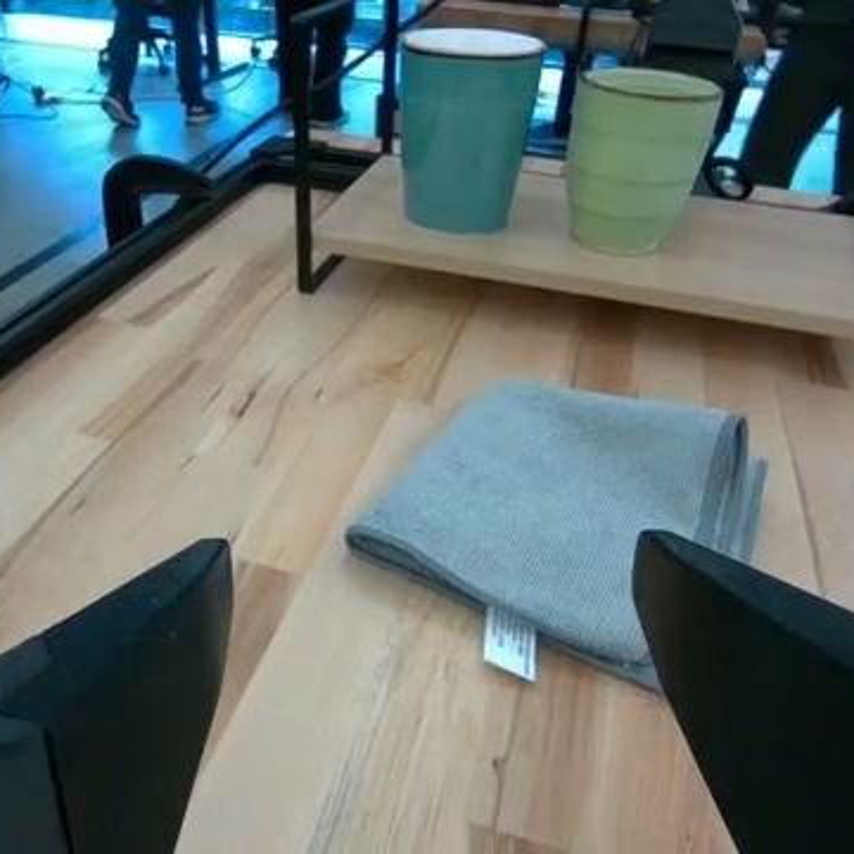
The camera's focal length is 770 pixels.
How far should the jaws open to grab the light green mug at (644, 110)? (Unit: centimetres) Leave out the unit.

8.0

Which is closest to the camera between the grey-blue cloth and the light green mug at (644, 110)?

grey-blue cloth

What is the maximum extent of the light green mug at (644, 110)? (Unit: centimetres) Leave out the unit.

11.7

